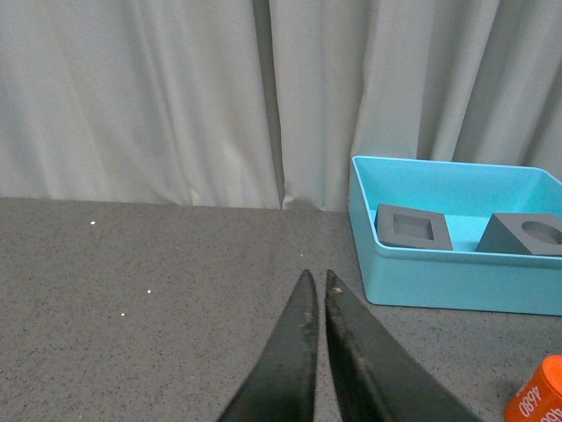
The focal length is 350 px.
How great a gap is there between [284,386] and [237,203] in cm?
57.8

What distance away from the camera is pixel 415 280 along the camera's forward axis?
1.352ft

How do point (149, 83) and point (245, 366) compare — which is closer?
point (245, 366)

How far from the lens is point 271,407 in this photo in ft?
0.18

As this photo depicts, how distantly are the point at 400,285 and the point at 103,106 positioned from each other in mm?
498

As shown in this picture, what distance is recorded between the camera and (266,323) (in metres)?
0.42

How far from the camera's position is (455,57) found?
499 mm

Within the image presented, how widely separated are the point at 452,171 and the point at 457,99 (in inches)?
4.90

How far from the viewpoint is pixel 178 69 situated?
50.1 centimetres

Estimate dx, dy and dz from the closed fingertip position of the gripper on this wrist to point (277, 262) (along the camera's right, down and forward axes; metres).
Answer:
(-0.016, 0.048, 0.409)

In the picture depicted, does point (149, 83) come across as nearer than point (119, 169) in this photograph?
Yes

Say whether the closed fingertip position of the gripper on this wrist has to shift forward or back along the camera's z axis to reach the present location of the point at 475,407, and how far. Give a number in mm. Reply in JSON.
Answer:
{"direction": "forward", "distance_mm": 241}

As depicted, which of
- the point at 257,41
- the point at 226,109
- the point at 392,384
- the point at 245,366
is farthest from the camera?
the point at 226,109

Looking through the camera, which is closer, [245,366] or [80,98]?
[245,366]

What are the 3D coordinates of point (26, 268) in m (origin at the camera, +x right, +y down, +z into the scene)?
(-0.349, 0.071, 0.477)

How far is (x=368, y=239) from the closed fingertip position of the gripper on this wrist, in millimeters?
348

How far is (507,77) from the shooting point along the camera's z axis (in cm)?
52.2

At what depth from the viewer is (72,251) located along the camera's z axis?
1.675 ft

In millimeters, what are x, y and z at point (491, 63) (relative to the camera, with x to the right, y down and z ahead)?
(314, -228, 518)

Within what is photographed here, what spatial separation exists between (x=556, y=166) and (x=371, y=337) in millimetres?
714

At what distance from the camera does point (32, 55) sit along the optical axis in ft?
1.63

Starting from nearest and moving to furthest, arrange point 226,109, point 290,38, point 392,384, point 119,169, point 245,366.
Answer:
point 392,384 < point 245,366 < point 290,38 < point 226,109 < point 119,169

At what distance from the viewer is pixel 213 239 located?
1.805ft

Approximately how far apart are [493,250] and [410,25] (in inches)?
12.82

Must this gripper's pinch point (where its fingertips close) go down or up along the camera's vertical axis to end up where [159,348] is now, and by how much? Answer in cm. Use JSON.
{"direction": "down", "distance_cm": 12.6}

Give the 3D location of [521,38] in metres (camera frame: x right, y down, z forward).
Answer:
(0.340, -0.252, 0.492)

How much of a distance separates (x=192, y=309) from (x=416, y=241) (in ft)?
0.94
